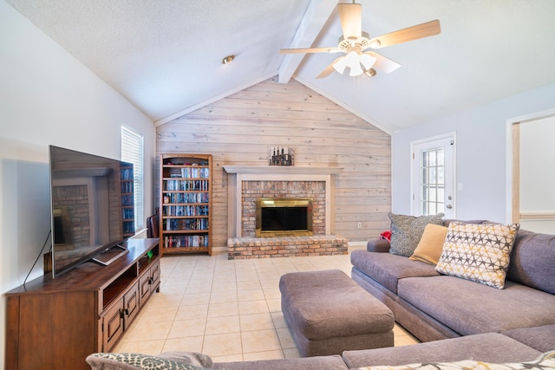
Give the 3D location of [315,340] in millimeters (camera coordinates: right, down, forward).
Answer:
(233, 960, 1637)

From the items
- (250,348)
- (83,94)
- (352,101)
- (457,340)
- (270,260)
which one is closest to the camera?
(457,340)

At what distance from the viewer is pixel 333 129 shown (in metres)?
5.27

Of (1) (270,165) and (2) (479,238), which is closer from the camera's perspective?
(2) (479,238)

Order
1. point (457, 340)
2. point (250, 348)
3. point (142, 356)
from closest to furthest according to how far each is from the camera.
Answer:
point (142, 356)
point (457, 340)
point (250, 348)

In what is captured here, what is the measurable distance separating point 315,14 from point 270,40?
84 cm

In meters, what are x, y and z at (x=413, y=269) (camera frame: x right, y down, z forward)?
(1.18, 0.73, 2.30)

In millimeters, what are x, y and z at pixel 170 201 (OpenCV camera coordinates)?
(-1806, 278, 4461)

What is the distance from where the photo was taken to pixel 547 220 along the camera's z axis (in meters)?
3.73

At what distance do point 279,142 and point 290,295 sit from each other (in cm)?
346

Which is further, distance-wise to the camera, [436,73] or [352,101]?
[352,101]

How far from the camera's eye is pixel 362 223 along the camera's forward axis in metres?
5.39

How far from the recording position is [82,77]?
2381 mm

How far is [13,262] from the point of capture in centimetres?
164

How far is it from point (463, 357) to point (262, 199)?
3855 millimetres

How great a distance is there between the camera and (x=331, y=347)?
1.66 metres

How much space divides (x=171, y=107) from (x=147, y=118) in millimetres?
424

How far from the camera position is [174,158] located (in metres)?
4.66

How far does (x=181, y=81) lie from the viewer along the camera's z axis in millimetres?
3479

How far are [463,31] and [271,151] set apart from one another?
3189 millimetres

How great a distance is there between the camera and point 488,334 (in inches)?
51.7

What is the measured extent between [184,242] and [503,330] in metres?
4.20
